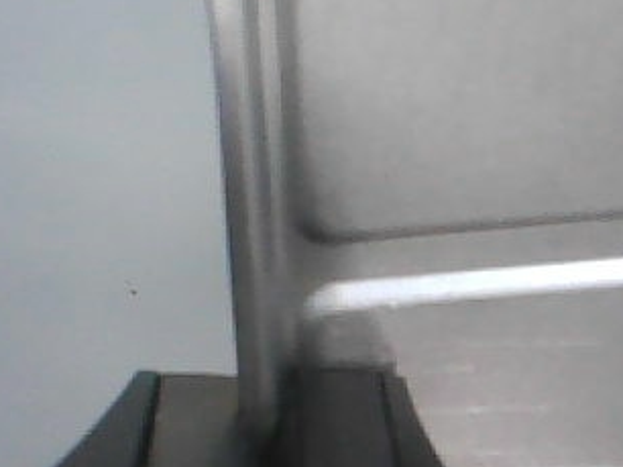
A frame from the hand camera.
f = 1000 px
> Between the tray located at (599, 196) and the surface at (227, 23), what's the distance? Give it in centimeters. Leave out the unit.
4.9
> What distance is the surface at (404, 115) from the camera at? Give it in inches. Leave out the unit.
4.5
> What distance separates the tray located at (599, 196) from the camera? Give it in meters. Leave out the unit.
0.120
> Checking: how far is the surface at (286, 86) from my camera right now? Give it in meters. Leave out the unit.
0.111
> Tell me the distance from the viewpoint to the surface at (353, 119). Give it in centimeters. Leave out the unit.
11.3
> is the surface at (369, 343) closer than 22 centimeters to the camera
yes
